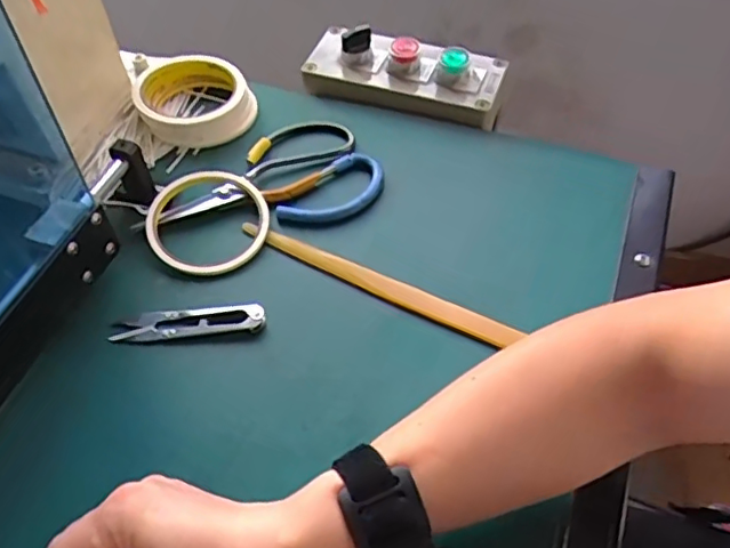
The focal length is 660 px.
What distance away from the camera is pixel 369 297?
46.3 cm

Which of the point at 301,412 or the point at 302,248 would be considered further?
the point at 302,248

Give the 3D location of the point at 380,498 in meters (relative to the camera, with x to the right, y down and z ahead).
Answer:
(0.007, 0.101, 0.294)

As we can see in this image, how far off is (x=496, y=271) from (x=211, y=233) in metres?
0.236

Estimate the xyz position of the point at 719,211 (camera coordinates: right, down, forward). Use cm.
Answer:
(72.6, -12.7, 135.9)

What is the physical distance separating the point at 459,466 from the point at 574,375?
67mm

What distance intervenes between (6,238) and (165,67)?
0.688 feet

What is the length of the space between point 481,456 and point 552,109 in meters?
1.047

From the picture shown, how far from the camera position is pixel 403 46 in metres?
0.580

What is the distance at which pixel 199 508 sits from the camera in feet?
0.981

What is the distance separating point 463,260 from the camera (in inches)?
21.76

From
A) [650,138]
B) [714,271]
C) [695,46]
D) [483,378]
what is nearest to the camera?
[483,378]

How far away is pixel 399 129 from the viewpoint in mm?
568

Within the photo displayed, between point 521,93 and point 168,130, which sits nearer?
point 168,130

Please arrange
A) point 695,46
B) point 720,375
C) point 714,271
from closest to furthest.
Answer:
point 720,375
point 695,46
point 714,271

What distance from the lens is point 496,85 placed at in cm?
57.8

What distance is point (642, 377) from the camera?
0.966 ft

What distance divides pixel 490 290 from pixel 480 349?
145 mm

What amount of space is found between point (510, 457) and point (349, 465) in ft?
0.247

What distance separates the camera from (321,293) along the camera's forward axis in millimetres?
467

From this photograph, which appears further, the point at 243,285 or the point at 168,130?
the point at 168,130

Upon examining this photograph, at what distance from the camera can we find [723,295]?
0.308 metres

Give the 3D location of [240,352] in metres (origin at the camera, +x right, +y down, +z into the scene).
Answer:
(-0.083, 0.052, 0.439)
